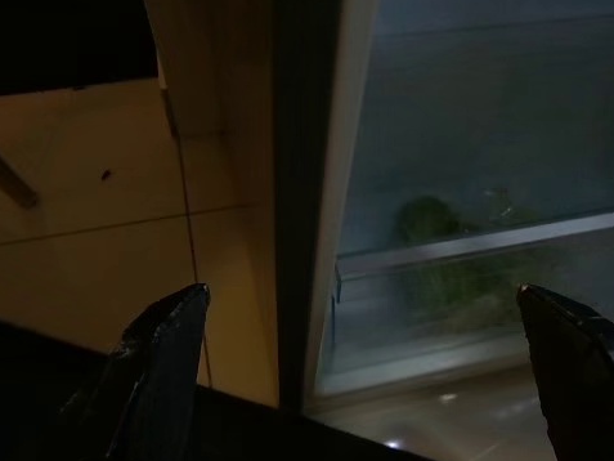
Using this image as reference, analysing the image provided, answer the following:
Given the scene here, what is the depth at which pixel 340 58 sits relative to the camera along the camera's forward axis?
0.586 ft

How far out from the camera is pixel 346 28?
0.557 feet

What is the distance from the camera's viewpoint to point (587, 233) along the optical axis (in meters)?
0.409

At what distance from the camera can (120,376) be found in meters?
0.074

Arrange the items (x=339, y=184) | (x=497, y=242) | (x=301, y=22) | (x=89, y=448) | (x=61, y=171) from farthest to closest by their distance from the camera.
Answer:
(x=61, y=171) → (x=497, y=242) → (x=339, y=184) → (x=301, y=22) → (x=89, y=448)

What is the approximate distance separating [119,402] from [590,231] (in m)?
0.422

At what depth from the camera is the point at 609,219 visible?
0.407m

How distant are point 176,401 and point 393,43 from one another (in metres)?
0.511

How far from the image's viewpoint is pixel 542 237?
391 mm

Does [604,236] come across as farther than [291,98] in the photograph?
Yes

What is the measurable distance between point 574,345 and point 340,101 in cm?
13.4

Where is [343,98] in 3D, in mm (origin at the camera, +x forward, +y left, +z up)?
(194, -14, 50)

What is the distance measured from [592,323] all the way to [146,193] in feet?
2.622

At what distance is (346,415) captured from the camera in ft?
1.893

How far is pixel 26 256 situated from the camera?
2.583 ft

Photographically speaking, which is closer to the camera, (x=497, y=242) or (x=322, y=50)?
(x=322, y=50)

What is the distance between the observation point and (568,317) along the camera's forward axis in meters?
0.086

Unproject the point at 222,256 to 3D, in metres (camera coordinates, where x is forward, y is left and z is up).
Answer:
(0.778, 0.127, -0.040)

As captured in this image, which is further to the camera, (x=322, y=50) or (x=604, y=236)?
(x=604, y=236)

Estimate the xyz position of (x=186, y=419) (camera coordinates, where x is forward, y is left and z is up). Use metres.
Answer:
(0.094, 0.022, -0.035)

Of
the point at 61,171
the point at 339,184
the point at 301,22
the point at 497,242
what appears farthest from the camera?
the point at 61,171

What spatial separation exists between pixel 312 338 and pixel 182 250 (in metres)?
0.475

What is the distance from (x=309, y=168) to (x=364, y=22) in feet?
0.230
